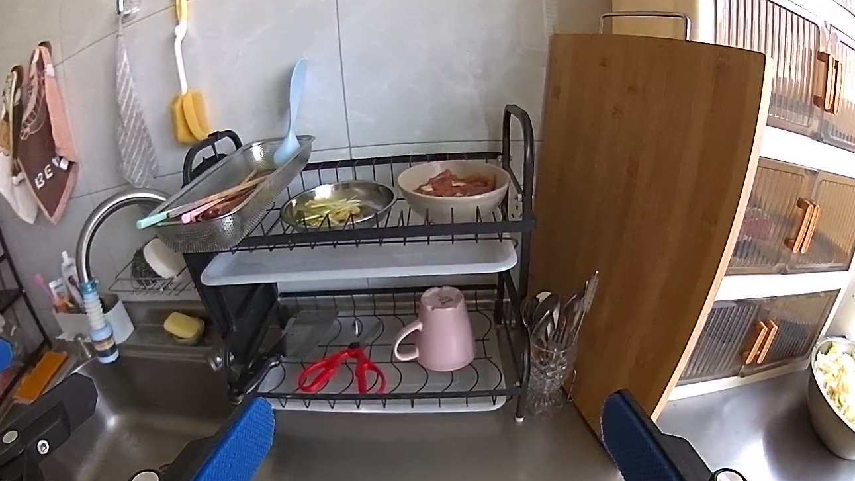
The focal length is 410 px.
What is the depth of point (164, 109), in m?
0.536
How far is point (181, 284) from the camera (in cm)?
56.1
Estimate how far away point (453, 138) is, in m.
0.586
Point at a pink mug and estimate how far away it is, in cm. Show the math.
Position in the image: (443, 325)
Edge pixels: (433, 288), (433, 370)
Size in pixels = 370 - 288 = 82 px
Physical size ≈ 12.0 cm
Distance = focal length * physical size / size in pixels = 410 * 12.0 / 82 = 60.0 cm
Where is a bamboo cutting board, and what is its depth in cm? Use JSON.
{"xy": [653, 125], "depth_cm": 35.2}
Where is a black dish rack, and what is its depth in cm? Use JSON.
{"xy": [253, 316], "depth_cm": 60.7}
